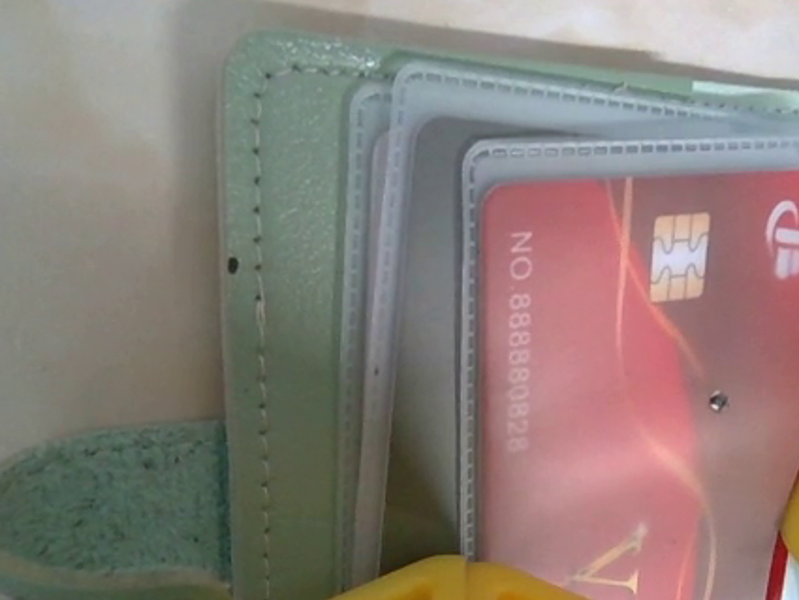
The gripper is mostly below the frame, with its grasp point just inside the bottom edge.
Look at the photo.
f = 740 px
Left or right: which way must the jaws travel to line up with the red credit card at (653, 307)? Right.
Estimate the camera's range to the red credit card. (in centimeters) Approximately 9.5 cm.
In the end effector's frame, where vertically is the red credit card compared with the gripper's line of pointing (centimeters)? Up 3.3 cm.
